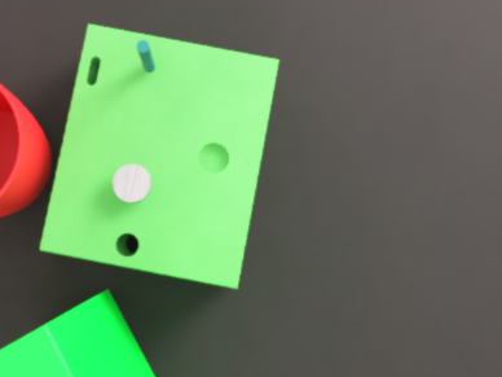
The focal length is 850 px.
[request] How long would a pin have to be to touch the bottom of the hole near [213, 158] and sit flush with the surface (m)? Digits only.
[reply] 0.004
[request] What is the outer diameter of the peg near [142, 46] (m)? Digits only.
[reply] 0.006
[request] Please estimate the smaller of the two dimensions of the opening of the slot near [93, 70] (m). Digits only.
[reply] 0.005
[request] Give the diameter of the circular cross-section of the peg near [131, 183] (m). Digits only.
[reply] 0.019
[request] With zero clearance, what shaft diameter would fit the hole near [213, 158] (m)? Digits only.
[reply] 0.016
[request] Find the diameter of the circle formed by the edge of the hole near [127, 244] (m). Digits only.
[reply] 0.012
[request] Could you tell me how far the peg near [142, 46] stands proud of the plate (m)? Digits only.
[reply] 0.051
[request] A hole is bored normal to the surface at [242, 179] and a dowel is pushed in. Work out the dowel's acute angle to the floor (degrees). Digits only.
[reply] 90
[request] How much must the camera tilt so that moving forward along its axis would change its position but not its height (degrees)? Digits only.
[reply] 86
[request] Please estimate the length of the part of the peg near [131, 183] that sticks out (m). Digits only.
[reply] 0.011
